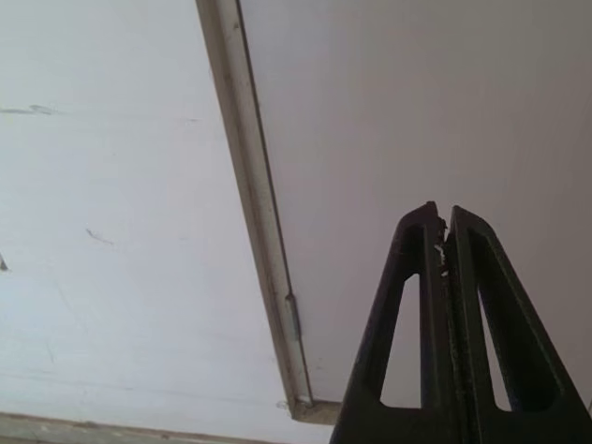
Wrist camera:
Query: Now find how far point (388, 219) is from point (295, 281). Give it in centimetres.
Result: about 20.4 centimeters
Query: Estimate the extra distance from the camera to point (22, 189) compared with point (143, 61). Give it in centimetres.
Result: about 17.9 centimeters
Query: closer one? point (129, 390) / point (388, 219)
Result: point (388, 219)
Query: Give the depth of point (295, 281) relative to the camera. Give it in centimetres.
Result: about 92.7 centimeters
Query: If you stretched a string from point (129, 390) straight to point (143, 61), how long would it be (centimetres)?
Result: about 71.1 centimeters
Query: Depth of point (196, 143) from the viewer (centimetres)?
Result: about 75.4 centimeters
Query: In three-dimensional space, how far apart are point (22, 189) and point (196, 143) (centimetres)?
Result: about 27.7 centimeters
